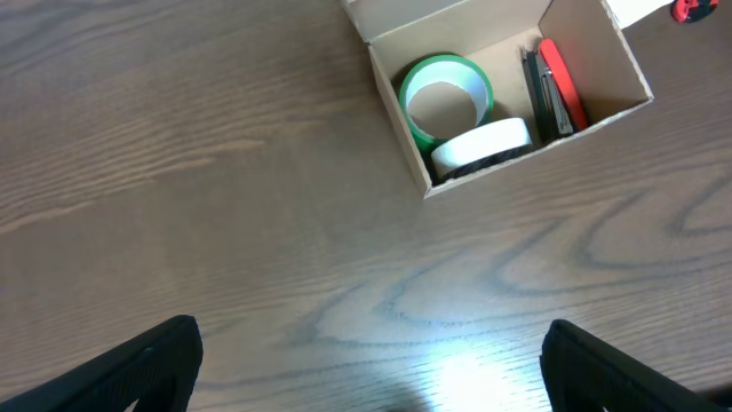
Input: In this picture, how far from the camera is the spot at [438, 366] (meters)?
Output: 0.384
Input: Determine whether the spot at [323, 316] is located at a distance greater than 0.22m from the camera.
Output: yep
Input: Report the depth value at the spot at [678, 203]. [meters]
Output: 0.373
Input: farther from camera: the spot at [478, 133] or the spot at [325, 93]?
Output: spot at [325, 93]
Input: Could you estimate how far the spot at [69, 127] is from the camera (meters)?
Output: 0.450
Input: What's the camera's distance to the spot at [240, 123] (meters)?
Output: 0.427
